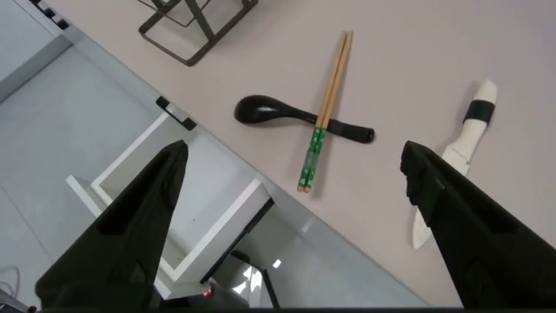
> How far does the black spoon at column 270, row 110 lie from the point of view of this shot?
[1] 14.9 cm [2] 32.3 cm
2
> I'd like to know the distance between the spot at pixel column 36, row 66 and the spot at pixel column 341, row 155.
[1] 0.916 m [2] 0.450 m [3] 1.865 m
3
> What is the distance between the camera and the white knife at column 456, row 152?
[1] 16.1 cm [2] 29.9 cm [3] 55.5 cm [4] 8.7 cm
2
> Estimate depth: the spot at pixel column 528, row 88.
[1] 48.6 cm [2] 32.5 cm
2
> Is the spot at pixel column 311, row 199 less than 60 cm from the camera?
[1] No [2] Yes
2
